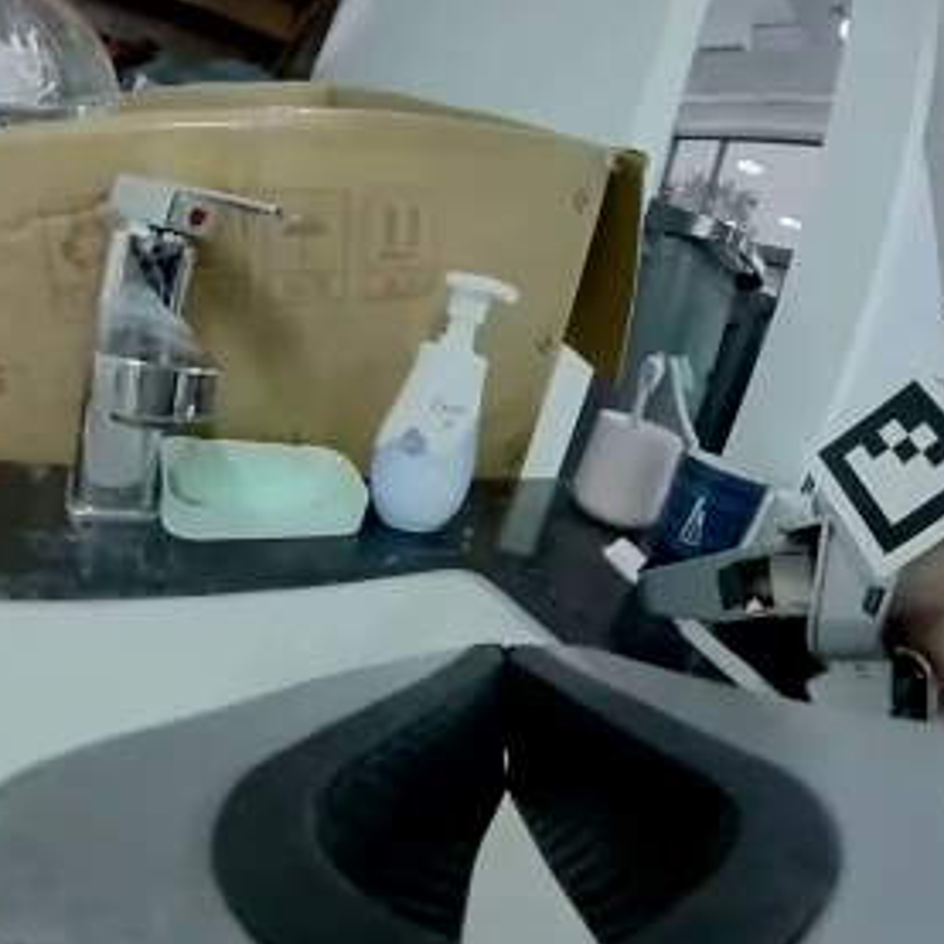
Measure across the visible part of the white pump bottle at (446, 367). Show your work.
True span ≈ 16.6 cm
Opposite edges: (408, 529), (468, 274)
Span in pixels = √((468 - 408)² + (529 - 274)²) = 262 px
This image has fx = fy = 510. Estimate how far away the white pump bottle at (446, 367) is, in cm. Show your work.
Distance from the camera = focal length · true span / span in pixels = 510 · 16.6 / 262 = 32.3 cm
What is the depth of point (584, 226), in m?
0.39
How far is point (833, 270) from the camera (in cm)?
122.9
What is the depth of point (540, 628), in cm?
27.7
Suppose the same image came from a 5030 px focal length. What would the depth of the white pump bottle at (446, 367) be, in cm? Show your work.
Distance from the camera = focal length · true span / span in pixels = 5030 · 16.6 / 262 = 318.7 cm
